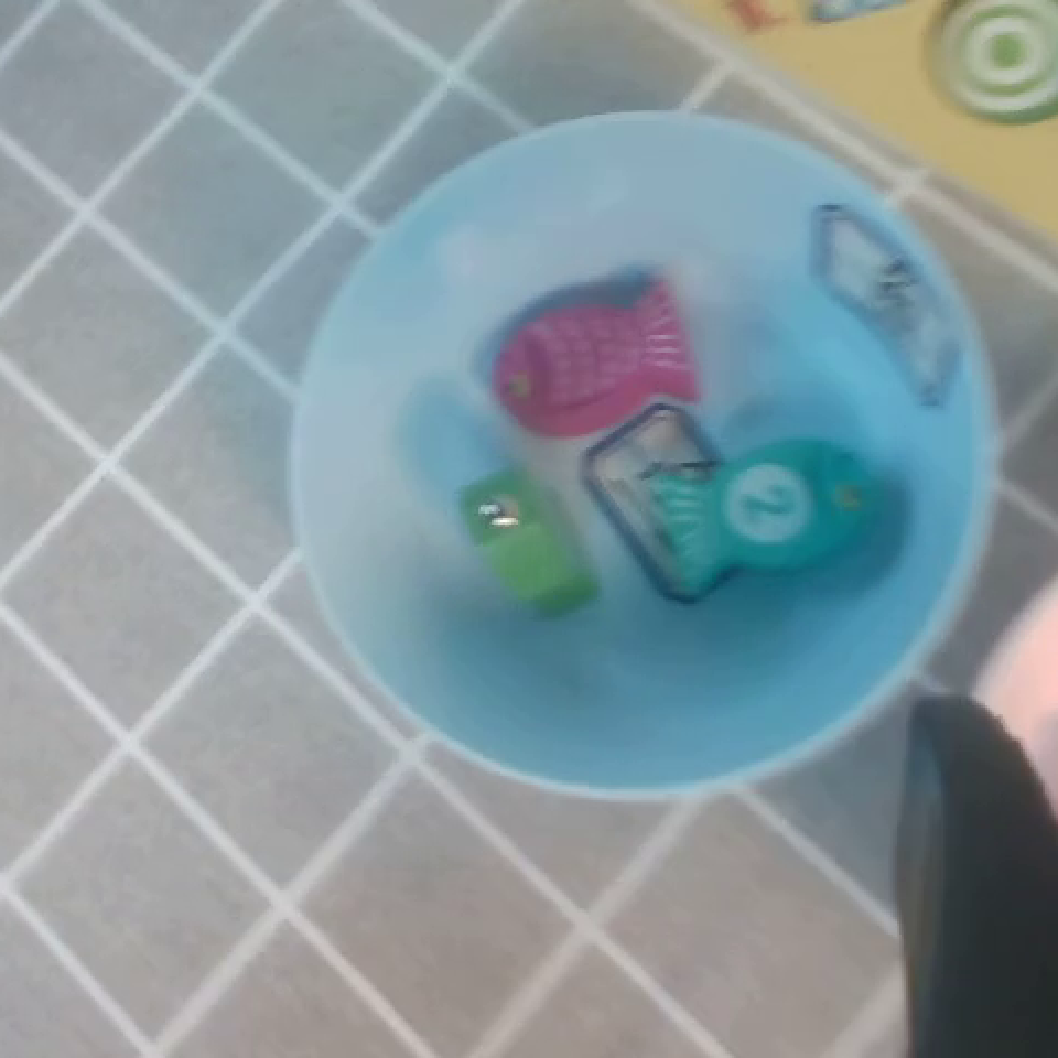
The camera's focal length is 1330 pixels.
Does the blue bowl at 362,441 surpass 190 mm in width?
no
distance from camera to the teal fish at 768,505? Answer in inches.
9.8 in
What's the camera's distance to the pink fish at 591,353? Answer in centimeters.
26.6 cm
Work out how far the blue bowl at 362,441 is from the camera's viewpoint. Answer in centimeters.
25.5 cm
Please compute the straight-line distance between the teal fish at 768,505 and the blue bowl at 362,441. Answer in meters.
0.078 m
